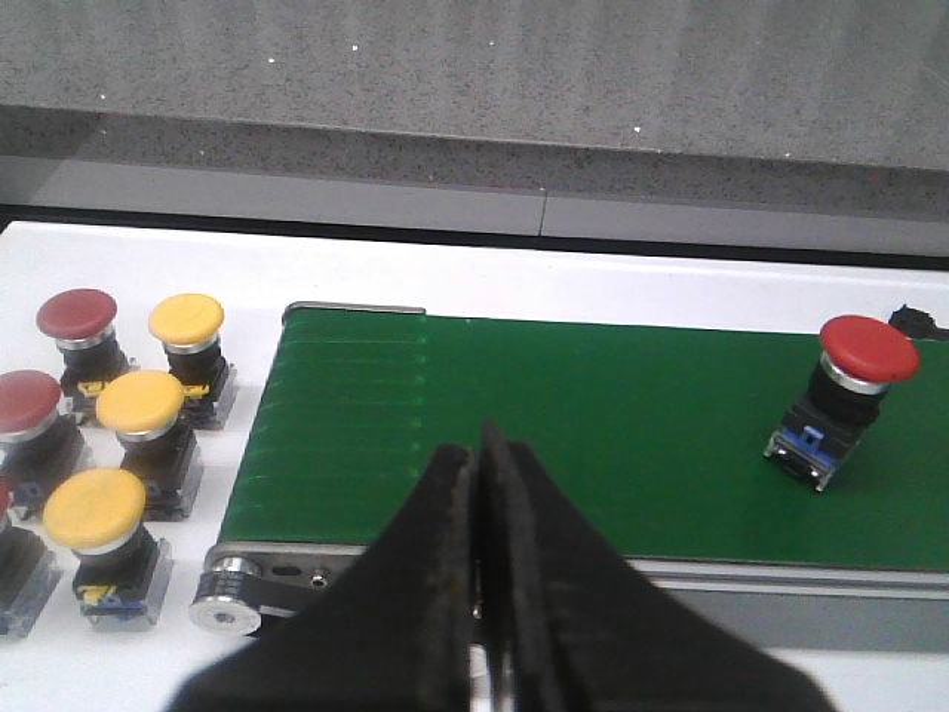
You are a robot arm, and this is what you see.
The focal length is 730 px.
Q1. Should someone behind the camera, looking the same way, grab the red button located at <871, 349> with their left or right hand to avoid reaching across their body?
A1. right

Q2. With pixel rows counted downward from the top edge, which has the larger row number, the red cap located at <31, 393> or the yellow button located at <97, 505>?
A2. the yellow button

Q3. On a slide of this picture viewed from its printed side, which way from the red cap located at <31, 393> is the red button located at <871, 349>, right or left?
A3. right

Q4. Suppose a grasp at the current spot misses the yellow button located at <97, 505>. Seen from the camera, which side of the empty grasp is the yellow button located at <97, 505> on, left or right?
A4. left

